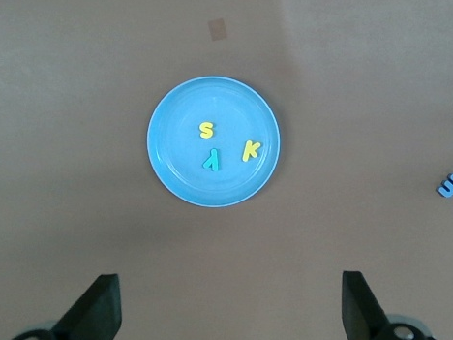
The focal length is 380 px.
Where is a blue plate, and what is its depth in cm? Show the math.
Position in the image: (216, 165)
Edges: (147, 141), (279, 141)
Apparent size = 279 - 147 = 132 px
Real size: about 19.7 cm
Depth = focal length * real size / apparent size = 380 * 19.7 / 132 = 56.7 cm
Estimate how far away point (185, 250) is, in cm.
60.7
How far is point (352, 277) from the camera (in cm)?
14.1
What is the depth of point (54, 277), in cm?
60.9
